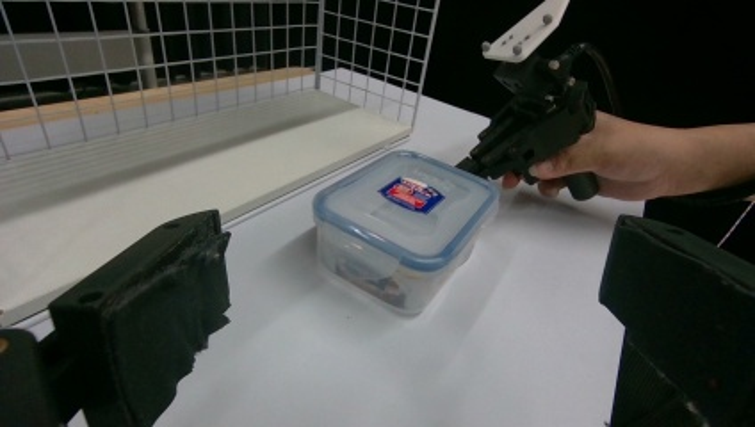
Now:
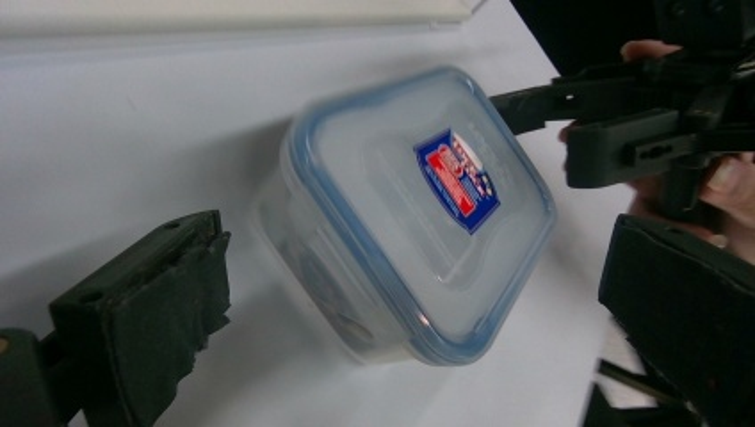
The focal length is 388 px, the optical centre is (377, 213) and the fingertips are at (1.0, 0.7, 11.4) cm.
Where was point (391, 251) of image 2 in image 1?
[375, 229]
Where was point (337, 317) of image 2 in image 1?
[379, 289]
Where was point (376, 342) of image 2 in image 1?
[401, 288]
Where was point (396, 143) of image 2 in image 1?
[368, 192]
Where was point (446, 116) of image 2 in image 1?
[396, 172]
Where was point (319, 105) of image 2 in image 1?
[322, 192]
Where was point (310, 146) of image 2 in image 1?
[321, 207]
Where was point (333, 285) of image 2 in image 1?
[359, 263]
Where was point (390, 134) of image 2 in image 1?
[364, 190]
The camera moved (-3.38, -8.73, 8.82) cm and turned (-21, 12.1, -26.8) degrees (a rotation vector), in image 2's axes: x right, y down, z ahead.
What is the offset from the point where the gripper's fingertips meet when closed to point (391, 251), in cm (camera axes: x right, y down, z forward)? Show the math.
In image 1: (375, 229)
Lens distortion: small
Corrected for the turn = (375, 229) rotated by (21, -12.1, 26.8) degrees = (319, 63)
Shift in y = 63 - 251 = -188 px
Pixels from centre = 63 - 213 = -150 px
Depth = (focal length * move down - pixels from centre * move ahead) / shift = (388 * (-8.73) - (-150) * 8.82) / (-188) = (-3387.24 - (-1323)) / (-188) = -2064.24 / (-188) = 11.0 cm
Right of the camera = (x - centre x) * depth / focal length = (391 - 377) * 11.0 / 388 = 0.4 cm
Down from the camera = (y - centre y) * depth / focal length = (251 - 213) * 11.0 / 388 = 1.1 cm
From the fingertips = (right, down, depth) - fingertips = (0.4, 1.1, 11.0) - (1.0, 0.7, 11.4) = (-0.6, 0.4, -0.4) cm
Between the fingers? yes
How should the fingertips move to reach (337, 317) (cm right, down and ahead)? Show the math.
In image 1: (379, 289)
Lens distortion: small
Corrected for the turn = (379, 289) rotated by (21, -12.1, 26.8) degrees = (296, 123)
Shift in y = 123 - 317 = -194 px
Pixels from centre = 123 - 213 = -90 px
Depth = (focal length * move down - pixels from centre * move ahead) / shift = (388 * (-8.73) - (-90) * 8.82) / (-194) = (-3387.24 - (-793.8)) / (-194) = -2593.44 / (-194) = 13.4 cm
Right of the camera = (x - centre x) * depth / focal length = (337 - 377) * 13.4 / 388 = -1.4 cm
Down from the camera = (y - centre y) * depth / focal length = (317 - 213) * 13.4 / 388 = 3.6 cm
From the fingertips = (right, down, depth) - fingertips = (-1.4, 3.6, 13.4) - (1.0, 0.7, 11.4) = (-2.4, 2.9, 2.0) cm
Between the fingers? no
